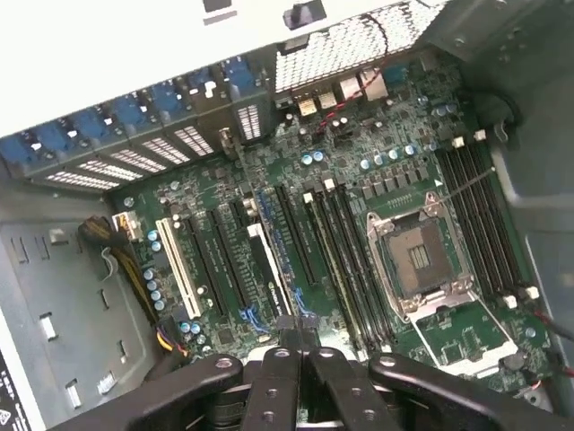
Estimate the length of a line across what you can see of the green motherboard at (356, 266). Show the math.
Real span ≈ 30.6 cm
Edges: (181, 338), (505, 207)
Span in the image = √((505 − 181)² + (338 − 207)²) = 349 px
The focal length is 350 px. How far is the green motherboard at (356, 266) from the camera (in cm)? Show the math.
Distance from the camera = focal length × real span / span in the image = 350 × 30.6 / 349 = 30.7 cm
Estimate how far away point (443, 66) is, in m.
0.311
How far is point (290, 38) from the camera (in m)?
0.157
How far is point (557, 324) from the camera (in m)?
0.303
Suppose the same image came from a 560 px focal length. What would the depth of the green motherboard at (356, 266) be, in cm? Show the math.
Distance from the camera = focal length × real span / span in the image = 560 × 30.6 / 349 = 49.1 cm
